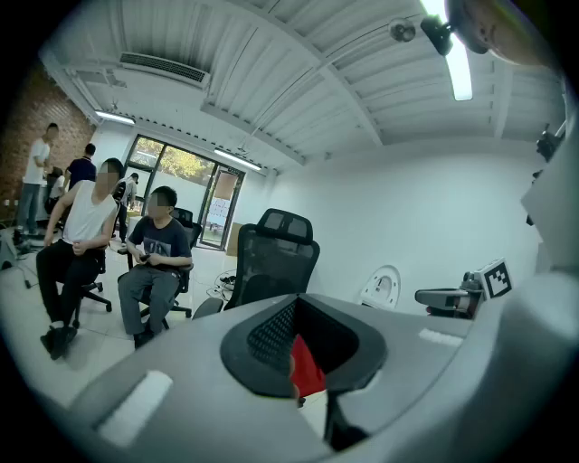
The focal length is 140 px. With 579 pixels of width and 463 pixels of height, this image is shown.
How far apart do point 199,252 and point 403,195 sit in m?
4.161

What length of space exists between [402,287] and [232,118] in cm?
346.1

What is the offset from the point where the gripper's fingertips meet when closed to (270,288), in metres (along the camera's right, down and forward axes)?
(-0.135, 0.284, 0.624)

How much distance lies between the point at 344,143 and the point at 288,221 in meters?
2.201

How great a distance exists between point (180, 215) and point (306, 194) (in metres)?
2.184

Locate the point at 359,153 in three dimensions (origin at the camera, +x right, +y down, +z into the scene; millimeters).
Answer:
(1094, -1267, 1959)

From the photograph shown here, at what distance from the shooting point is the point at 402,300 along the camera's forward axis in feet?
3.556

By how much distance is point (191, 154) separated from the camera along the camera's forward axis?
2.885 metres

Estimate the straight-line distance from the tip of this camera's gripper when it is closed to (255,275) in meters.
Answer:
0.680

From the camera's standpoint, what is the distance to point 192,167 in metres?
2.995

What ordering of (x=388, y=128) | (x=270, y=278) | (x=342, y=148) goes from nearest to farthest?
(x=270, y=278) → (x=388, y=128) → (x=342, y=148)

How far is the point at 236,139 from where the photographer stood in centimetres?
268.3

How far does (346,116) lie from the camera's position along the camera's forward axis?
1532 mm

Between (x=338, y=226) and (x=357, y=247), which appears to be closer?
(x=357, y=247)

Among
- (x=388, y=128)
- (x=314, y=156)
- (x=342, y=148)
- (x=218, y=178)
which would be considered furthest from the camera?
(x=218, y=178)

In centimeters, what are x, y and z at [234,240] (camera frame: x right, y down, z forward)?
(-161.6, 31.3, 359.3)

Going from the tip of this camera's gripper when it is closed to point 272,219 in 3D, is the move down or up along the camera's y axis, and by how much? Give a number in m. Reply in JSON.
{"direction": "up", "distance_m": 0.114}

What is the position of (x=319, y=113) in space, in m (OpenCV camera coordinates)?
(0.387, -1.704, 1.625)

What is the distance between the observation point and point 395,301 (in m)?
1.046

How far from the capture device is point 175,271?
830mm

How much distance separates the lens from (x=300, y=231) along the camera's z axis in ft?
2.696

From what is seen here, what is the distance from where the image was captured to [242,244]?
729mm

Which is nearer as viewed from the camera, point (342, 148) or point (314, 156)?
point (342, 148)

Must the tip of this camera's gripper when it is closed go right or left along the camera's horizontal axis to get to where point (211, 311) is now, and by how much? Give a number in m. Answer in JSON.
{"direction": "left", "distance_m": 0.329}

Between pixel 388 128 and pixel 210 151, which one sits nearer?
pixel 388 128

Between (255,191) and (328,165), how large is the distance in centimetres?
235.8

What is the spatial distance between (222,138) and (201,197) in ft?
5.398
